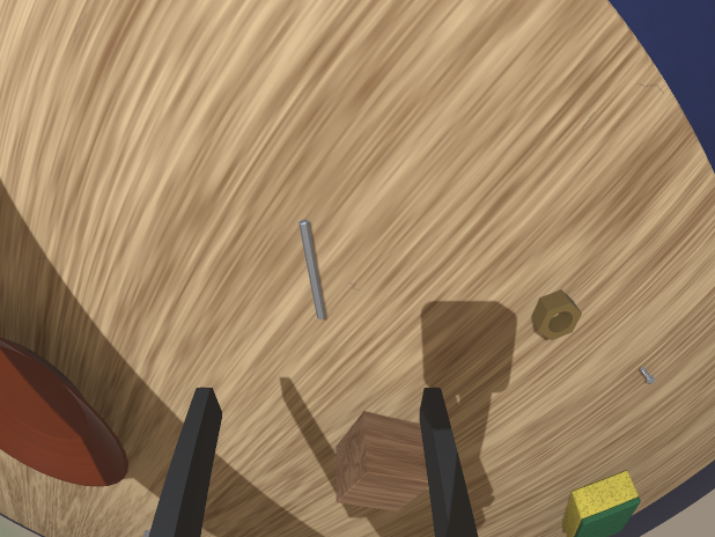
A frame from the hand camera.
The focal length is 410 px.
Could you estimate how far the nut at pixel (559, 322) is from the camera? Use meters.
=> Roughly 0.176 meters.
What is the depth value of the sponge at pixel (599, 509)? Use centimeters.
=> Roughly 27.0 centimeters.
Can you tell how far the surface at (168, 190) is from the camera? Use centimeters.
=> Roughly 14.0 centimeters.
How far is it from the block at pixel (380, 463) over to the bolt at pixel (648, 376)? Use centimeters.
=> Roughly 17.5 centimeters.
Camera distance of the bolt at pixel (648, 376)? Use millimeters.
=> Roughly 207 millimeters.
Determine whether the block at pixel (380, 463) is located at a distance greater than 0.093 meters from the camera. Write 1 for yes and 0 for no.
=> 1
